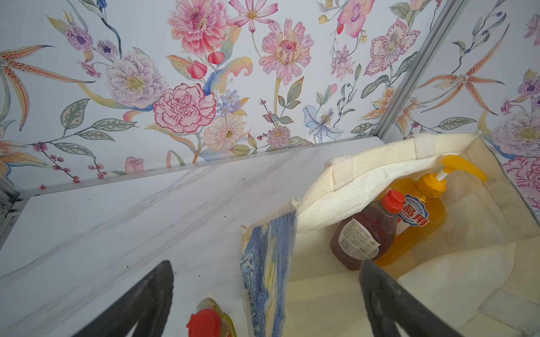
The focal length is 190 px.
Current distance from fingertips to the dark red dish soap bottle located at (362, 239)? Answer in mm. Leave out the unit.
312
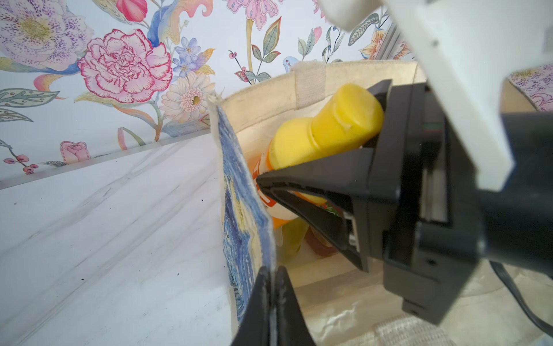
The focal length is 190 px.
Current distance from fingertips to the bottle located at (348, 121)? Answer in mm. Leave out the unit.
81
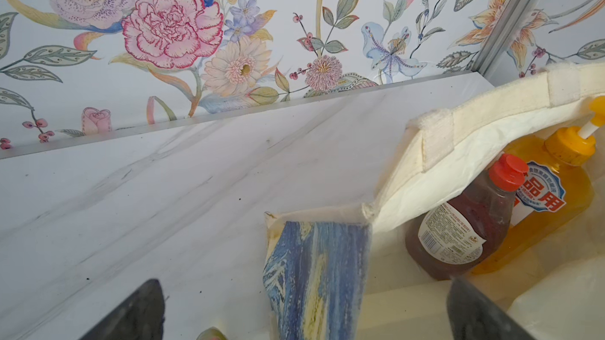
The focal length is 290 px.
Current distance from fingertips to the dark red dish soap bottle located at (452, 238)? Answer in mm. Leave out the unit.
302
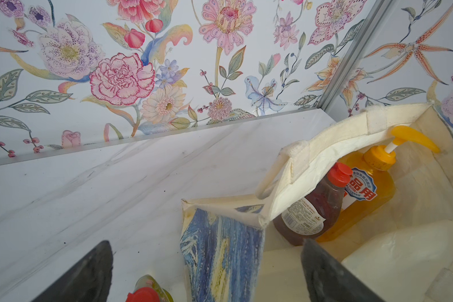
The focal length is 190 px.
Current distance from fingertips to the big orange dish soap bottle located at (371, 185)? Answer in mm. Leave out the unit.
308
